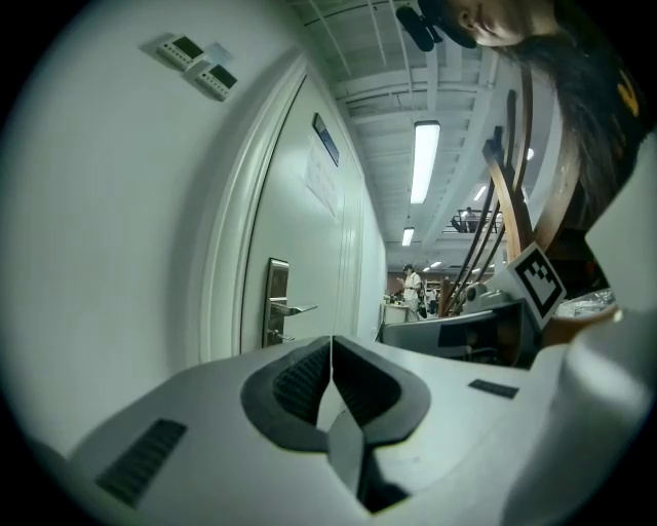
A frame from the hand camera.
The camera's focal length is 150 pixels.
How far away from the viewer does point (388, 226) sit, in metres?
3.23 m from the camera.
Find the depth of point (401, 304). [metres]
Somewhere near 2.94 m.
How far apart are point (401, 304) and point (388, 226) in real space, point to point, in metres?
Around 1.69 m, point to point.
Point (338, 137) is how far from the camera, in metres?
Maybe 0.78 m.
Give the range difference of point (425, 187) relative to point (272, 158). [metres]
Close to 1.11 m.
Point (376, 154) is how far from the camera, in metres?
It's roughly 1.51 m from the lens.
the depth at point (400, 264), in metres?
3.72 m from the camera.
